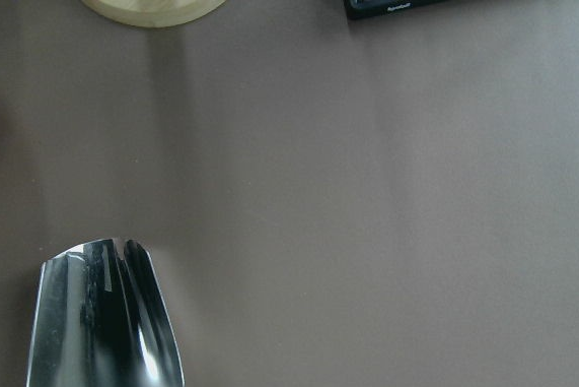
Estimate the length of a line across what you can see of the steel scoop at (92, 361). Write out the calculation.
Actual size: about 9.5 cm
Endpoints: (29, 357), (181, 368)
Size in the image = sqrt((181 - 29)^2 + (368 - 357)^2) = 152 px
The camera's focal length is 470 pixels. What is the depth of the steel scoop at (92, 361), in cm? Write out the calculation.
Depth = focal length * actual size / size in the image = 470 * 9.5 / 152 = 29.4 cm
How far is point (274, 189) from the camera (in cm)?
32.8
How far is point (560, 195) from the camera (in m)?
0.34
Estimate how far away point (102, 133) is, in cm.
32.4
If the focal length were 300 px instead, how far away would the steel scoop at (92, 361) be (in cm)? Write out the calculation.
Depth = focal length * actual size / size in the image = 300 * 9.5 / 152 = 18.8 cm
